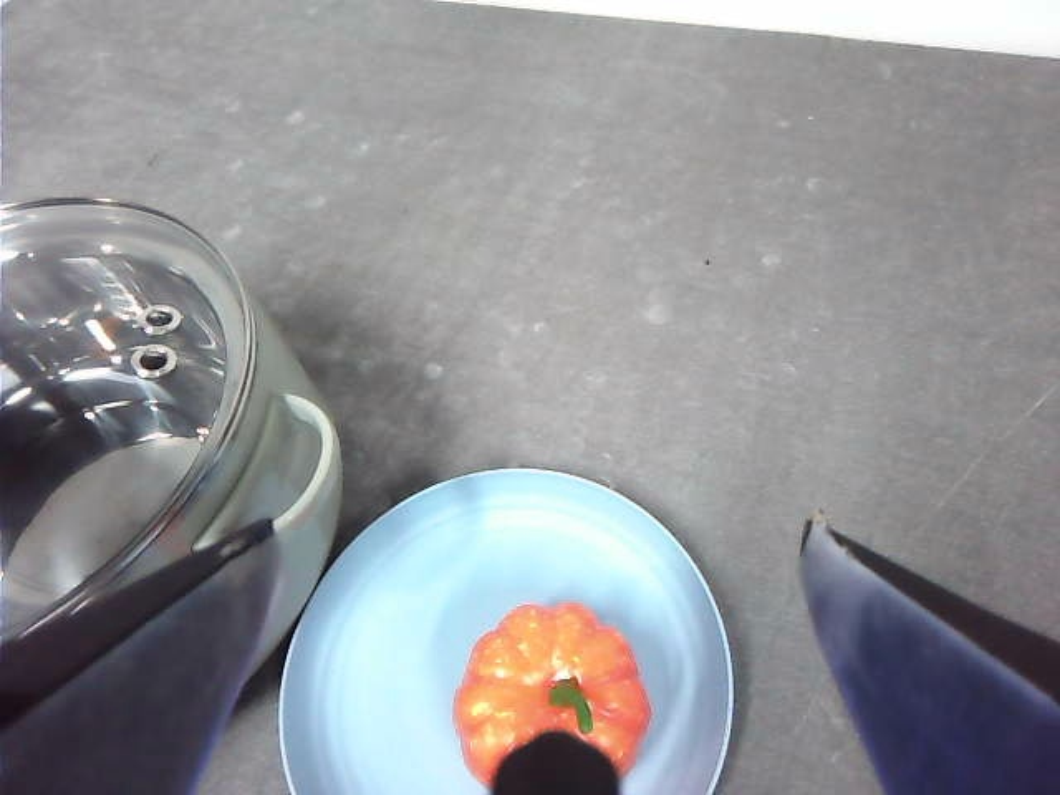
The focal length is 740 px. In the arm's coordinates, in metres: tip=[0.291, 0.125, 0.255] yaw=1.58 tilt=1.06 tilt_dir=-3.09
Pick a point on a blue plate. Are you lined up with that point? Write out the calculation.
Blue plate: at (487, 542)
Where the gripper would land, going straight down: (564, 783)
Error right in the picture ≈ -0.040 m
Error up in the picture ≈ 0.120 m
Picture right, in the arm's axes = (cos(yaw), sin(yaw)) = (cos(1.58), sin(1.58)) = (-0.009, 1.000)
Picture up, in the arm's axes = (-sin(yaw), cos(yaw)) = (-1.000, -0.009)
Move = error right × picture right + error up × picture up = -0.040 × (-0.009, 1.000) + 0.120 × (-1.000, -0.009) = (-0.120, -0.041) m
Target = tip + move = (0.291, 0.125) + (-0.120, -0.041) = (0.171, 0.084) m
Length of the move = √((-0.120)² + (-0.041)²) = 0.127 m
Lined up (within 0.02 m)? 0.127 ≥ 0.02, so no
